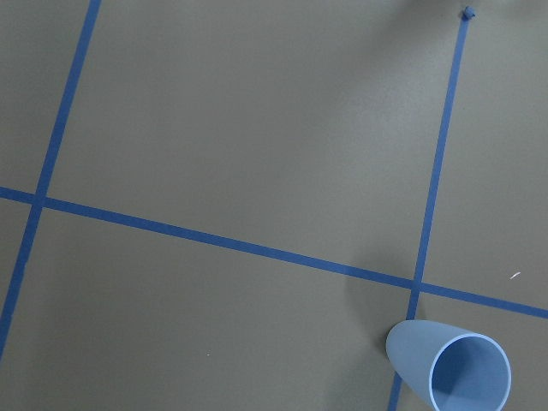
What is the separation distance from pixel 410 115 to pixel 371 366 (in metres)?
0.281

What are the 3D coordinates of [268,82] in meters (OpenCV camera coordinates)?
(-0.006, -0.134, 0.425)

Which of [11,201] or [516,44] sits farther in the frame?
[516,44]

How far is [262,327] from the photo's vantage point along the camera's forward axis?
16.22 inches

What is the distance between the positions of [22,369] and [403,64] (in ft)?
1.652

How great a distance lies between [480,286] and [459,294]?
28 mm

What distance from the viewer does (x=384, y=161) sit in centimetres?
44.4

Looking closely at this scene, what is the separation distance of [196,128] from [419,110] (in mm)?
252

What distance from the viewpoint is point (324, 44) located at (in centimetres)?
43.8

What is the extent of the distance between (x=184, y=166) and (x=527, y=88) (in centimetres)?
41.8

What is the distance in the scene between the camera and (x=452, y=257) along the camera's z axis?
1.484ft

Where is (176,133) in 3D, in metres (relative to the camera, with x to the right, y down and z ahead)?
(-0.100, -0.076, 0.407)

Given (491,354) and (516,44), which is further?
(516,44)

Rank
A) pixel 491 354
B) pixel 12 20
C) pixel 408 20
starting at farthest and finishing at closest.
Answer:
pixel 408 20 → pixel 12 20 → pixel 491 354

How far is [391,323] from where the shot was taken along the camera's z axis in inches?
17.18

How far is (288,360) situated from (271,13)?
0.370 metres

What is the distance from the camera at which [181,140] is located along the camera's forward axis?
0.407 metres

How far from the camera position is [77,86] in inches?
15.47

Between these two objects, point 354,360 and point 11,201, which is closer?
point 11,201

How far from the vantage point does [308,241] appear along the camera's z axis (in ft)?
1.394

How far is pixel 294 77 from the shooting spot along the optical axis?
431 mm

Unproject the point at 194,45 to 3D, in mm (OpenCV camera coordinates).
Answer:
(-83, -169, 414)

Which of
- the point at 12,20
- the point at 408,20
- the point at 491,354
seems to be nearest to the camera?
the point at 491,354
